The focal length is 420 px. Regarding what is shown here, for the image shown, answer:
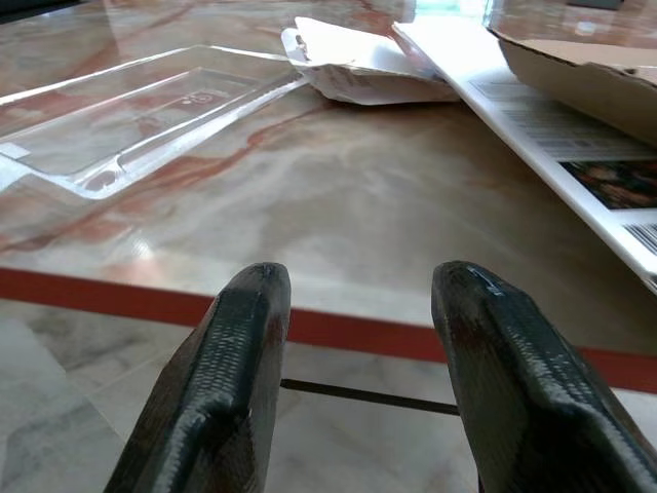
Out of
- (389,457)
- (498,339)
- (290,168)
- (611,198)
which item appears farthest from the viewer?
(389,457)

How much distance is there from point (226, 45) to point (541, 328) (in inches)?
14.27

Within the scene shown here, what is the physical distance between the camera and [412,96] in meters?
0.239

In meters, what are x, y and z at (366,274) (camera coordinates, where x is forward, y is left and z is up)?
(0.140, -0.012, -0.009)

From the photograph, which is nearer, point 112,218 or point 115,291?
point 115,291

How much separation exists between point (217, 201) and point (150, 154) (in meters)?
0.053

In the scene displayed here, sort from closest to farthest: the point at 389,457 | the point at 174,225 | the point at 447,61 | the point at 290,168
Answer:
the point at 174,225 → the point at 290,168 → the point at 447,61 → the point at 389,457

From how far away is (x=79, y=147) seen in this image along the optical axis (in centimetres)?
20.0

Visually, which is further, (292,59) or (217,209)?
(292,59)

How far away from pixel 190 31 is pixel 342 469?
76.5 centimetres

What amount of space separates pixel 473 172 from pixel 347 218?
7.0 centimetres

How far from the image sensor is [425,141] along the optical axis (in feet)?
0.706

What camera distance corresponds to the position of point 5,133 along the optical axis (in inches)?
8.31

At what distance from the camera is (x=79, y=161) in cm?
19.0

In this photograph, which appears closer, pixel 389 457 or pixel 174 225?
pixel 174 225

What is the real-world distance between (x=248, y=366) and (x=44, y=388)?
1069mm

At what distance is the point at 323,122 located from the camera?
229 mm

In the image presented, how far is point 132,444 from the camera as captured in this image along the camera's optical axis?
0.186ft

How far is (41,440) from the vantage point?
32.05 inches

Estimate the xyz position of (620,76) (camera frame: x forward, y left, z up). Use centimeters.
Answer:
(13.5, -9.4, 5.6)

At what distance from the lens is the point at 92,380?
0.906m

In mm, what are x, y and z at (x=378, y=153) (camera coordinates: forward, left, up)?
(205, -22, 46)
